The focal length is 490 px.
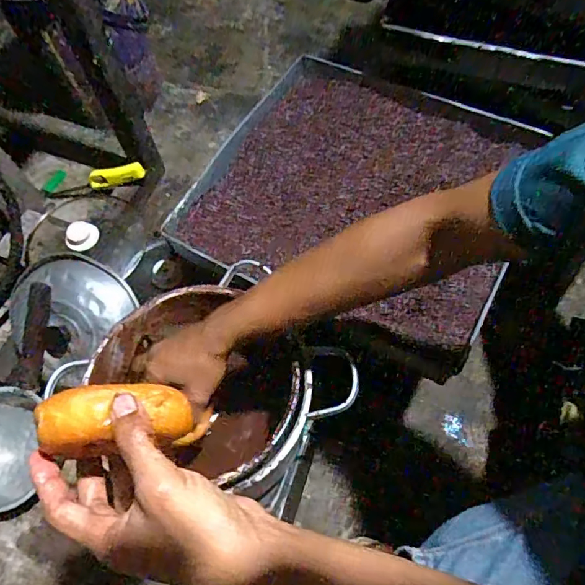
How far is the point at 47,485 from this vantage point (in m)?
0.313

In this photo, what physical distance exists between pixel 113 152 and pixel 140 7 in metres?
0.311

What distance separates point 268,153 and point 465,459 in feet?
1.992

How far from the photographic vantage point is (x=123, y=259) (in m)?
1.009

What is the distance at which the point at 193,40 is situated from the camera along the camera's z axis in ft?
3.701

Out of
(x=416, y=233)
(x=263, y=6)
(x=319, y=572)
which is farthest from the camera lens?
(x=263, y=6)

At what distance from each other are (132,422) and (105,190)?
85.7cm

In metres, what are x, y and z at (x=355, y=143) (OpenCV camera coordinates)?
(0.103, -0.245, 0.803)

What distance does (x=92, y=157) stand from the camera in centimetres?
113.8

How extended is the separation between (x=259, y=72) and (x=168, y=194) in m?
0.381

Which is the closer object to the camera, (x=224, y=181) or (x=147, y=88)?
(x=224, y=181)

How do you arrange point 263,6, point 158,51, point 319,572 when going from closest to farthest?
point 319,572 → point 158,51 → point 263,6

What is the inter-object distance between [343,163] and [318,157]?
5.0 centimetres

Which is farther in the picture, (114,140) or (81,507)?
(114,140)

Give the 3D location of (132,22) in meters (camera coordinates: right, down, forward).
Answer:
(-0.336, -0.565, 1.024)

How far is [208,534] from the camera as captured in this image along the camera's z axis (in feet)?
0.870

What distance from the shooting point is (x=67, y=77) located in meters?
1.034

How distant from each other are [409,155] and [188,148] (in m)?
0.566

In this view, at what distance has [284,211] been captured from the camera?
761 mm

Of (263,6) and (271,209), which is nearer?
(271,209)

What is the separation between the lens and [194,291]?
633 mm

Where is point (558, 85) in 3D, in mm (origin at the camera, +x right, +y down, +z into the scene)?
(389, -303, 714)

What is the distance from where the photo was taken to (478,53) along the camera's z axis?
71.9 centimetres
